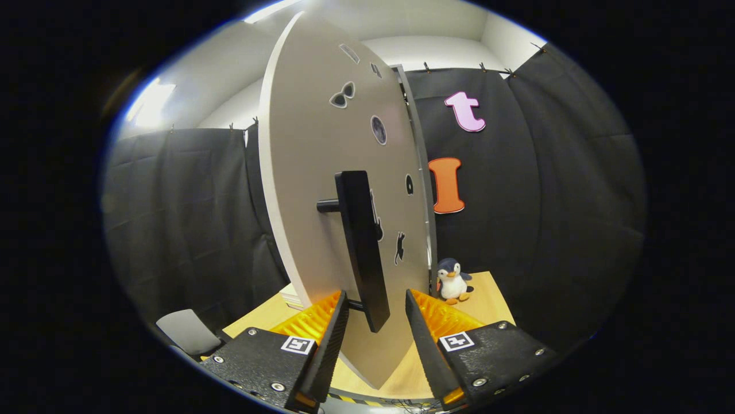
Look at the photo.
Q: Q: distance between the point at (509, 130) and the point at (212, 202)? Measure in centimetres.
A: 178.2 cm
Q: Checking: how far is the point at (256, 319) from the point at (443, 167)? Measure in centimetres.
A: 117.3 cm
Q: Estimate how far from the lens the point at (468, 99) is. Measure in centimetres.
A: 68.2 cm
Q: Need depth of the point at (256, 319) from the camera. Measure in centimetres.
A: 59.2 cm
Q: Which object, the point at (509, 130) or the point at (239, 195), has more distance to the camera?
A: The point at (239, 195)
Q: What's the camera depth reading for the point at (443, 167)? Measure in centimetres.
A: 80.2 cm
